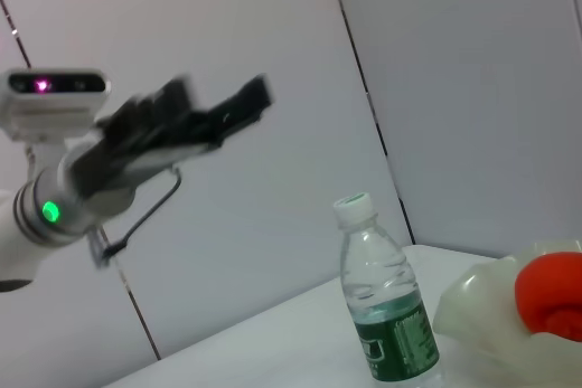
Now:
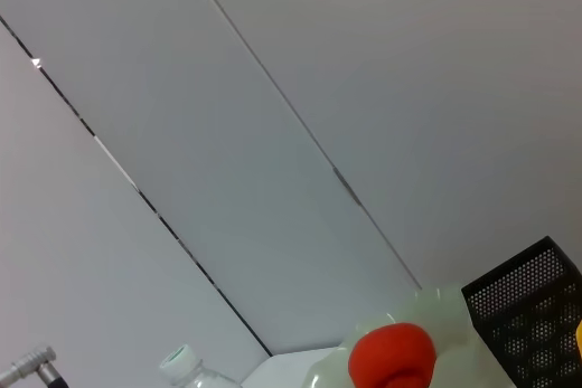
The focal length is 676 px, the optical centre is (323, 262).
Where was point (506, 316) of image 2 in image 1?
out of view
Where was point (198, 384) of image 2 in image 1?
[365, 236]
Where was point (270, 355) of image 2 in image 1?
[413, 242]
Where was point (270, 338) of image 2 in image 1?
[420, 225]
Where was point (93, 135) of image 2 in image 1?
out of view
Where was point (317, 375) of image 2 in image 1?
[475, 276]
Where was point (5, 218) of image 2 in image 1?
[215, 12]
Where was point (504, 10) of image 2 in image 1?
out of view
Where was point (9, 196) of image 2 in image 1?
out of view
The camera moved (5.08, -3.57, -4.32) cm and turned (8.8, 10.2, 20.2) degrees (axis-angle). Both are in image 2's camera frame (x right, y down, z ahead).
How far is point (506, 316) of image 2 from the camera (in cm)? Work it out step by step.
Match in image 1: out of view, so can't triangulate
Depth by eye ≈ 42.1 cm
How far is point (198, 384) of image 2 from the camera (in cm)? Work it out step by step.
Match in image 1: (365, 236)
Lens distortion: small
With the camera's turn undone = (365, 236) rotated by (-8.8, -10.2, -20.2) degrees = (253, 347)
Shift in x = 253 − 198 = 55 px
Pixels from centre = 253 − 323 = -70 px
Depth = (focal length × move right − pixels from centre × move ahead) ÷ shift = (676 × 5.08 − (-70) × (-4.32)) ÷ 55 = (3434.08 − 302.4) ÷ 55 = 3131.68 ÷ 55 = 56.9 cm
